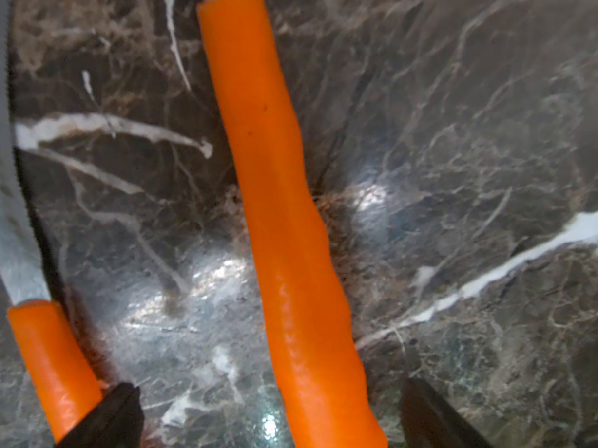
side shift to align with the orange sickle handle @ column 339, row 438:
2.1 cm right.
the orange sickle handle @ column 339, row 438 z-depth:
10.5 cm.
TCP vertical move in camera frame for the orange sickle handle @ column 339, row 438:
Down.
